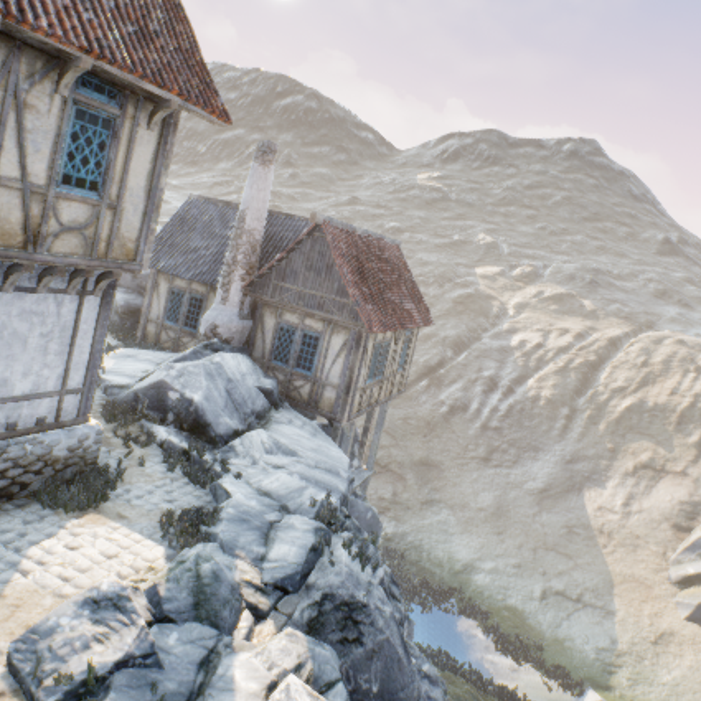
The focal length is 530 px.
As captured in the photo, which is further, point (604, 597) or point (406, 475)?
point (406, 475)

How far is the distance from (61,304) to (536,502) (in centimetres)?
3146

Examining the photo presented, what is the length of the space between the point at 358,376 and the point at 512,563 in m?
18.4

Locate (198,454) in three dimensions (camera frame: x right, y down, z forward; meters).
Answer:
(-3.22, 2.12, 11.76)

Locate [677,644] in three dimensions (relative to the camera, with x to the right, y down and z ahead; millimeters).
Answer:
(14466, 12726, 24917)

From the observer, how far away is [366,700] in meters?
8.01

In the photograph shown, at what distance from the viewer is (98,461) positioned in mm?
11043

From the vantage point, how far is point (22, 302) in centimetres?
838

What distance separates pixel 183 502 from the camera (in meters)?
10.3

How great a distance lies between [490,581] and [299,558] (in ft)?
72.9

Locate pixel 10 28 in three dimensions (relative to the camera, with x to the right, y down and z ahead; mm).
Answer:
(-4280, -4062, 6268)

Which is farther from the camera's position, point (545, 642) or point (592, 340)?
point (592, 340)

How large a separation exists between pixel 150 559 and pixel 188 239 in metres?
14.0

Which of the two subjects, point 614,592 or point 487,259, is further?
point 487,259

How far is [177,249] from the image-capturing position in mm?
19635

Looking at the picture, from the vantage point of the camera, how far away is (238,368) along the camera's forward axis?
15.2 meters

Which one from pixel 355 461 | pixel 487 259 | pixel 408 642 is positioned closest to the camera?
pixel 408 642

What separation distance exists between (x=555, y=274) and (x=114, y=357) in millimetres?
60774

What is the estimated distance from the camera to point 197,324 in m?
19.3

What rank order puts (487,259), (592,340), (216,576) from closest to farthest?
(216,576) < (592,340) < (487,259)

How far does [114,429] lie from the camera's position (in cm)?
1244

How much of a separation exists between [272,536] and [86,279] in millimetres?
5419

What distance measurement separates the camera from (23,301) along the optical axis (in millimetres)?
8397
